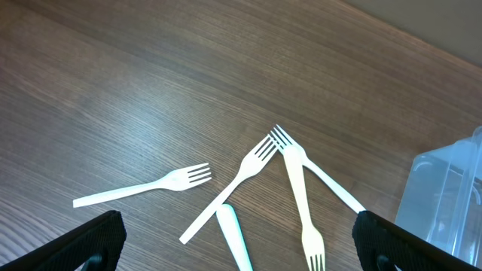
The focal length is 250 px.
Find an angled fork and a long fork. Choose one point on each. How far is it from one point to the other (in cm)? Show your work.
Angled fork: at (184, 178), depth ≈ 30.9 cm
Long fork: at (257, 158), depth ≈ 32.5 cm
Offset across the image ≈ 9.5 cm
Depth offset = 32.5 - 30.9 = 1.6 cm
Total distance = √(offset across the image² + depth offset²) = √(9.5² + 1.6²) = 9.6 cm
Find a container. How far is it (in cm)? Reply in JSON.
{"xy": [439, 214], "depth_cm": 26.1}
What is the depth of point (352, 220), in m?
0.318
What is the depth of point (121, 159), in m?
0.312
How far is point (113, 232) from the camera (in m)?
0.088
